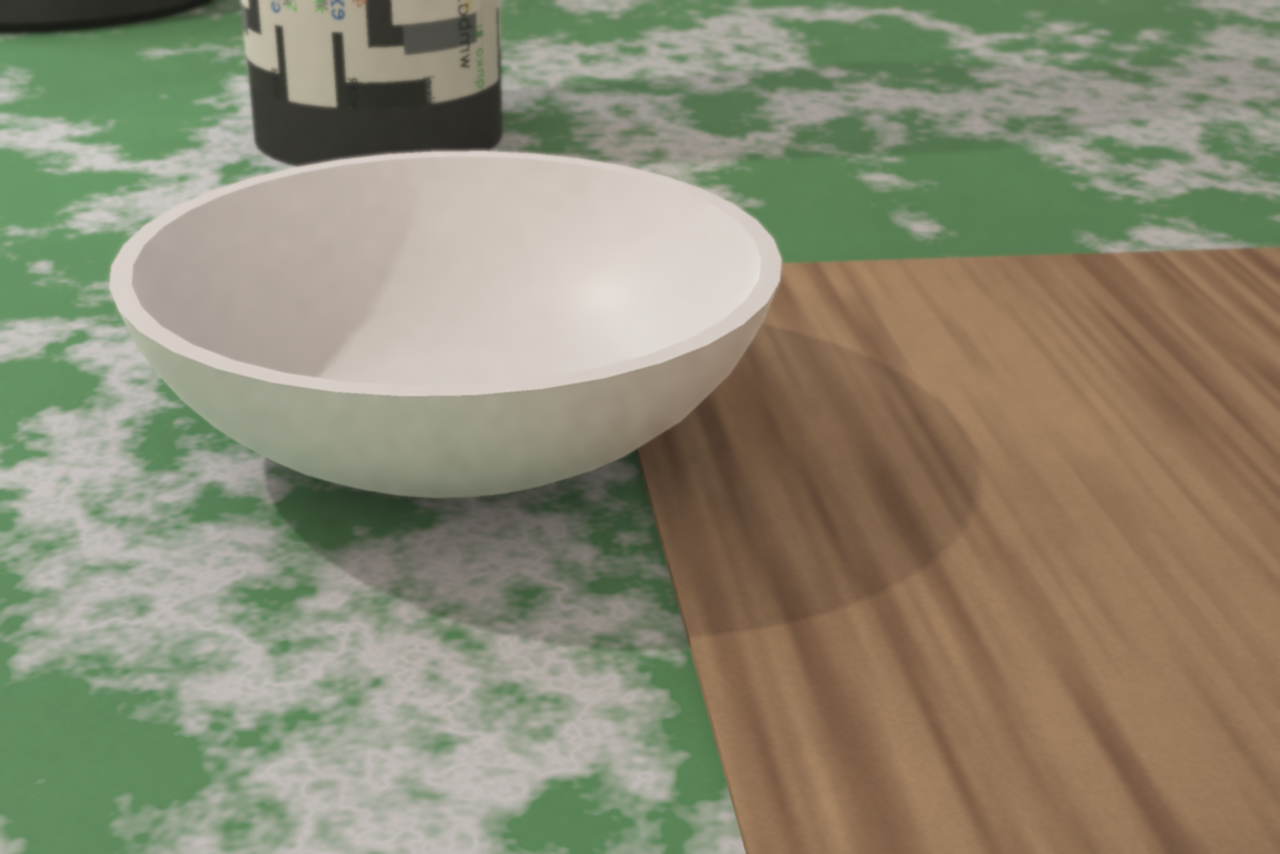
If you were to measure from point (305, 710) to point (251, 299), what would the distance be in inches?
3.59

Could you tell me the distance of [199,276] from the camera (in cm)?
25.7

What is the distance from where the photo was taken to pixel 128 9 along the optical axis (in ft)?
1.577

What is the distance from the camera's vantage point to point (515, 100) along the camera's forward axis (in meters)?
0.423

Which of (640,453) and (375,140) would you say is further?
(375,140)

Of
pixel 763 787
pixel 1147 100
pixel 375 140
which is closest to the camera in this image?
pixel 763 787

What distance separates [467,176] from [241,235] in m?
0.041

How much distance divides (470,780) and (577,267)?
4.63 inches

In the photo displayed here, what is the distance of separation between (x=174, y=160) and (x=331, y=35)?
0.164 ft

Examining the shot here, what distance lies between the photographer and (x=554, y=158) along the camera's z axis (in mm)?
284

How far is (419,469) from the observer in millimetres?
213

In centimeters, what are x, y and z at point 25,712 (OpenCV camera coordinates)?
(-7.1, 3.3, 19.3)

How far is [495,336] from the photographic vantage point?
277mm

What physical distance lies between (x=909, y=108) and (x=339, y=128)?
147mm

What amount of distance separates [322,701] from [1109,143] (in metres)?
0.271

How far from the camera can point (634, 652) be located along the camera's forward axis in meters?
0.206

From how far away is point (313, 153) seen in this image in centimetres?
36.9

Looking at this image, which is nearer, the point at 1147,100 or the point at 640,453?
the point at 640,453

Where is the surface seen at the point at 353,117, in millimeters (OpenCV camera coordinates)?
(-63, -68, 363)

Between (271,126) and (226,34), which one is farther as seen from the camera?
(226,34)

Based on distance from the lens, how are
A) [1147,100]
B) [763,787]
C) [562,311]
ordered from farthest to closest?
[1147,100]
[562,311]
[763,787]

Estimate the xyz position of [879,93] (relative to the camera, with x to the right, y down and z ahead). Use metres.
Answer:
(0.062, -0.087, 0.434)

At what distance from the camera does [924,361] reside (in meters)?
0.281
